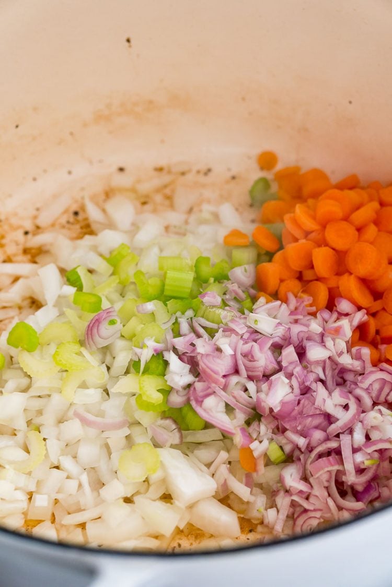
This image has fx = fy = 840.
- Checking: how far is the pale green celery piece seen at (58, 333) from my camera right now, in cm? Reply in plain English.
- Looking through the camera, the pale green celery piece seen at (58, 333) is about 35.6 centimeters away.
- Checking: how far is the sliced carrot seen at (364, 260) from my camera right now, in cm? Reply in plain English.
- Looking through the camera, the sliced carrot seen at (364, 260) is about 35.9 centimeters away.
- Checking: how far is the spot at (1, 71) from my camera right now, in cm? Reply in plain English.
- Looking through the camera, the spot at (1, 71) is about 37.9 centimeters away.
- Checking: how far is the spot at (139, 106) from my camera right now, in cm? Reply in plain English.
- Looking through the camera, the spot at (139, 106) is about 42.2 centimeters away.
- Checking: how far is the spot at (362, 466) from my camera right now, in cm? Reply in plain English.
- Looking through the camera, the spot at (362, 466) is about 32.2 centimeters away.
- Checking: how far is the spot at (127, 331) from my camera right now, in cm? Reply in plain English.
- Looking through the camera, the spot at (127, 331) is about 35.9 centimeters away.
